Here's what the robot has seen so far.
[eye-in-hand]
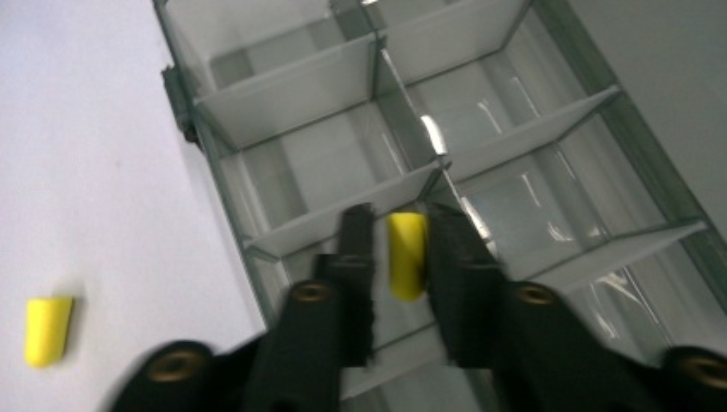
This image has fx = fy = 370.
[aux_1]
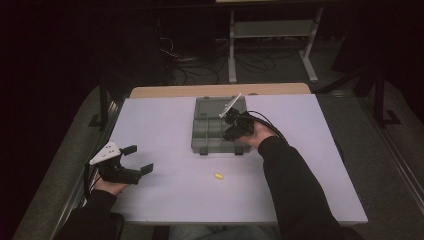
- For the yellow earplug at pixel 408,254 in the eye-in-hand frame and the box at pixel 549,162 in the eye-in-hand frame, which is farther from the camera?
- the box
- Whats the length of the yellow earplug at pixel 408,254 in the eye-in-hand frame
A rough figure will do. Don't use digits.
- one inch
